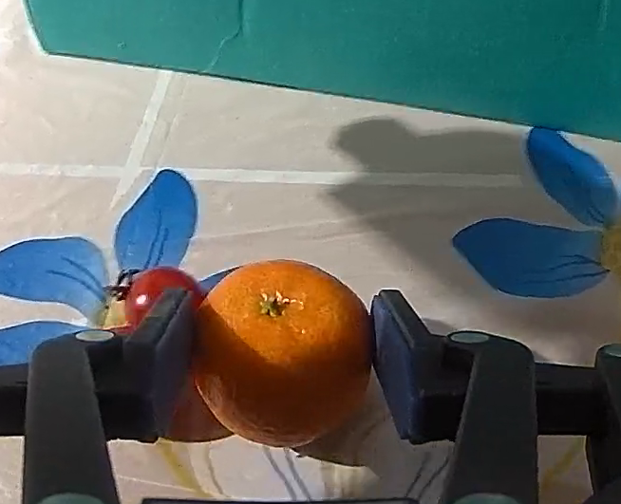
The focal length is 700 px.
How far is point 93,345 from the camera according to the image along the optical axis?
0.321ft

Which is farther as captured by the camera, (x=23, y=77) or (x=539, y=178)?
(x=23, y=77)

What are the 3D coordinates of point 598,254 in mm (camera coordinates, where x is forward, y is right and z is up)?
(204, 88, -3)

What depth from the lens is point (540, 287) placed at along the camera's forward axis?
0.198 m

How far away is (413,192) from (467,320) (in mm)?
51

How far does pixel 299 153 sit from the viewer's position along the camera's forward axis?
23.9 cm

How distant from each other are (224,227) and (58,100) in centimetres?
10.0

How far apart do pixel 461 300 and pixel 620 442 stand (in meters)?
0.124

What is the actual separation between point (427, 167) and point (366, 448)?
10.2cm

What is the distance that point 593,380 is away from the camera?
0.092 meters

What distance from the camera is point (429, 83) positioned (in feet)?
0.792

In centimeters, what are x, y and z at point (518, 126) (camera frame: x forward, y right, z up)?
(24.4, 7.5, 4.3)

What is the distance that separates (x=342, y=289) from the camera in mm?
141

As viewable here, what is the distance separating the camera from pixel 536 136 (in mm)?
241

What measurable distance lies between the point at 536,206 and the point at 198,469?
13.0cm

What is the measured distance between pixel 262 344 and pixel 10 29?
24.7cm

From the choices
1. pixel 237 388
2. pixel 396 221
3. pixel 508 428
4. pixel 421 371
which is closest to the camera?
pixel 508 428

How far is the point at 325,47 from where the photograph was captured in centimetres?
24.2

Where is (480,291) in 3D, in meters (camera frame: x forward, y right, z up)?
(0.199, 0.049, -0.012)

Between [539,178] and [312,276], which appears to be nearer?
[312,276]

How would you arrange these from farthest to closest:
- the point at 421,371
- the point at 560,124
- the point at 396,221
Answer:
1. the point at 560,124
2. the point at 396,221
3. the point at 421,371

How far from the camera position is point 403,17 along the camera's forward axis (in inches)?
8.80

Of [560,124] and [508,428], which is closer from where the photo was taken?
[508,428]
